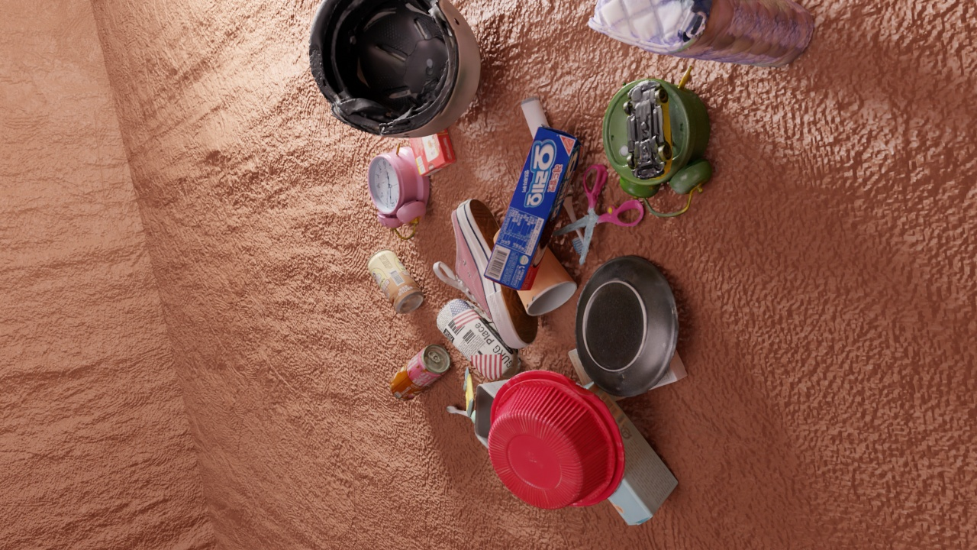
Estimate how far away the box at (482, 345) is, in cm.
110.0
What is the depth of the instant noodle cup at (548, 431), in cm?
87.5
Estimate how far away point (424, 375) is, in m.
1.238
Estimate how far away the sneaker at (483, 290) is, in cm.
103.5
